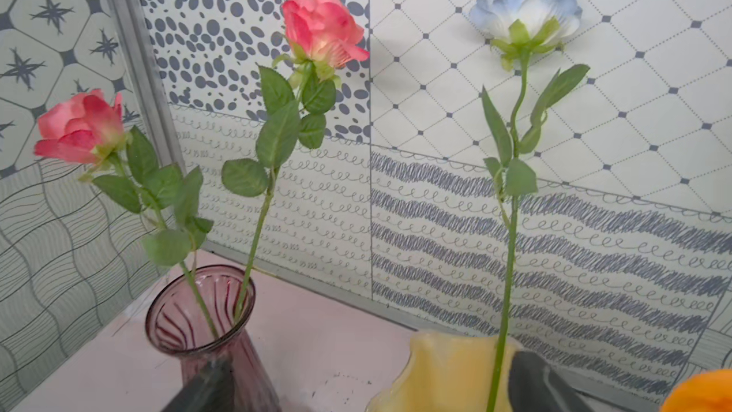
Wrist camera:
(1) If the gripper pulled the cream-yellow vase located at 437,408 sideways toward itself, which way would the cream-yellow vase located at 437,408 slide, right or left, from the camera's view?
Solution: left
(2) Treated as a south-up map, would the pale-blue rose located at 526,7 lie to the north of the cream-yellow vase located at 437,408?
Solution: no
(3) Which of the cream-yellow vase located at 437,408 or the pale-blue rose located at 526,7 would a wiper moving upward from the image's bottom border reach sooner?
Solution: the cream-yellow vase
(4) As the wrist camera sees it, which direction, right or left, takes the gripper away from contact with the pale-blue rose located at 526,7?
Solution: left
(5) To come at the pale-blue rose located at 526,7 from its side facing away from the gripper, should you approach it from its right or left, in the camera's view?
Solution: right
